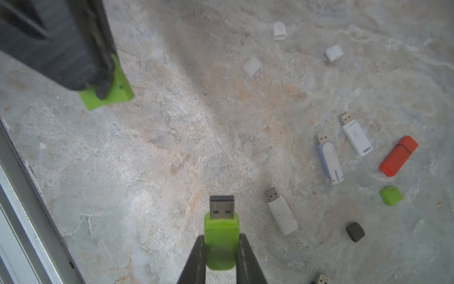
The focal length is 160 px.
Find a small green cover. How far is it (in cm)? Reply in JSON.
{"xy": [390, 193], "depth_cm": 19.9}
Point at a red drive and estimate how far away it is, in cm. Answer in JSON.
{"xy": [405, 147], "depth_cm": 20.5}
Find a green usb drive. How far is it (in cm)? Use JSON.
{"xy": [221, 224], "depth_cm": 8.2}
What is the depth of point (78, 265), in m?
0.170
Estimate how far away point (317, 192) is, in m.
0.199
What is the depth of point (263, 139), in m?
0.201
